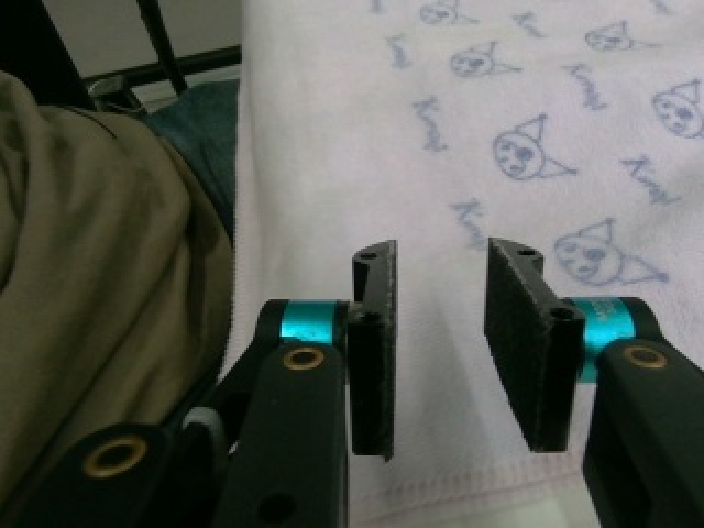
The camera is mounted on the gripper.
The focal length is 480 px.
Check which of point 313,80 and point 324,320 is farther from the camera. Answer in a sentence. -> Of point 313,80 and point 324,320, the one with the larger depth is point 313,80.
Give me the range from the camera to point 75,174. Round it. Answer in a sentence. -> The z-distance from the camera to point 75,174 is 25cm.
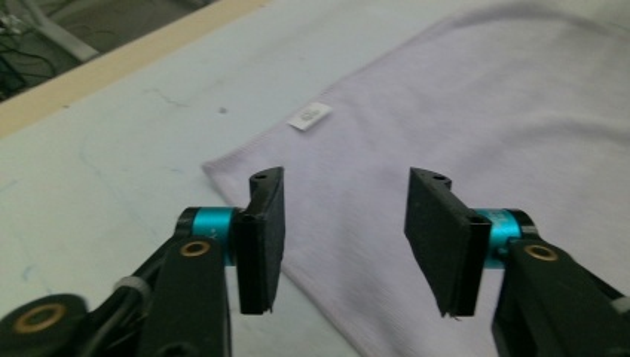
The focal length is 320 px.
Check which of point 505,153 and point 384,322 is farther from the camera. Answer in a sentence. -> Of point 505,153 and point 384,322, the one with the larger depth is point 505,153.
Give me the range from the camera to point 596,261. Round it. Answer in a sentence. -> The z-distance from the camera to point 596,261 is 17cm.
